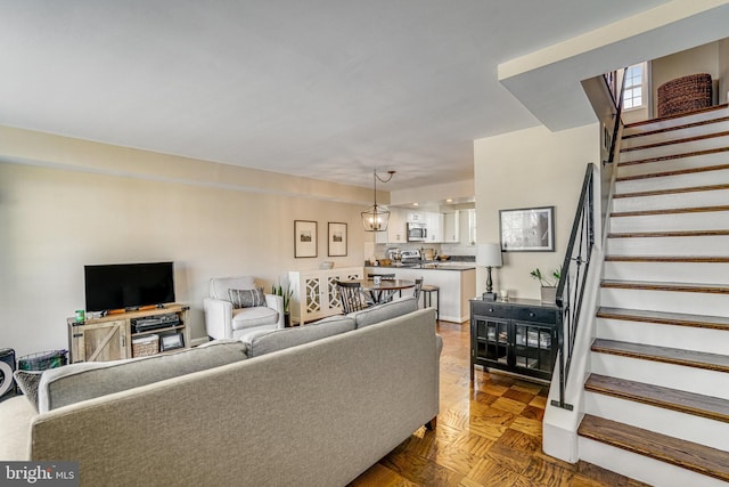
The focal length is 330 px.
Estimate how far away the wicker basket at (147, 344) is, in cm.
373.0
